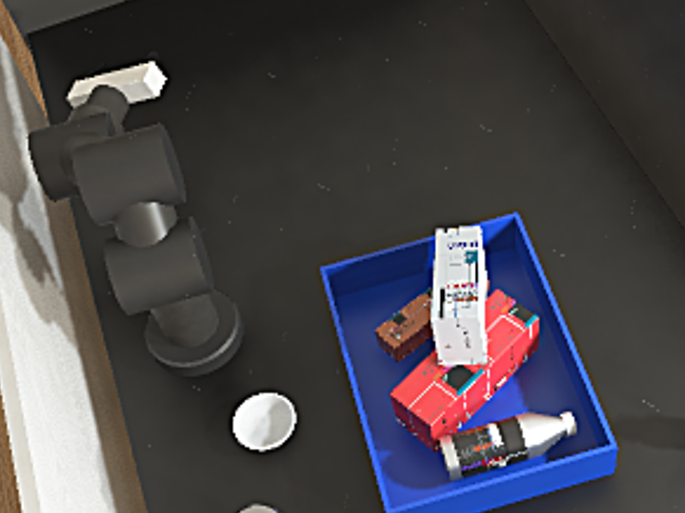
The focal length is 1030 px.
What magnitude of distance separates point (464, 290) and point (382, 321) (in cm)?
21.9

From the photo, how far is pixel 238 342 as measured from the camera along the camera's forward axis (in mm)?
1521

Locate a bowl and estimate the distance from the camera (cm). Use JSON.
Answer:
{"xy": [264, 422], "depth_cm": 144.0}

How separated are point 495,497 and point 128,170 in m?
0.626

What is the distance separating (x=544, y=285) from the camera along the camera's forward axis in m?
1.415

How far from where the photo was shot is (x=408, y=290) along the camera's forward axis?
153.7 centimetres

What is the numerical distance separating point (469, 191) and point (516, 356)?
34.1 cm

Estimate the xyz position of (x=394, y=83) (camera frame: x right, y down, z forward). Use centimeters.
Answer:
(9.1, -29.9, 180.7)

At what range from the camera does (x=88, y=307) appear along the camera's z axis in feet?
6.029

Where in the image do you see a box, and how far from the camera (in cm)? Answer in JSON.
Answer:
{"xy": [460, 297], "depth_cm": 131.5}

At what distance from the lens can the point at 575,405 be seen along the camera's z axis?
1376 millimetres

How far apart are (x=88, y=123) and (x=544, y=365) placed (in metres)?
0.748

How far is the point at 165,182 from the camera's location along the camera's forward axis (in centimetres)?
134.3

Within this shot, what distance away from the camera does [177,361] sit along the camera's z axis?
58.64 inches

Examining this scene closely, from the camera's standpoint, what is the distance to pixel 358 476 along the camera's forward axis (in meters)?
1.370

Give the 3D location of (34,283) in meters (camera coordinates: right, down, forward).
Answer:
(-0.439, 0.040, 1.498)
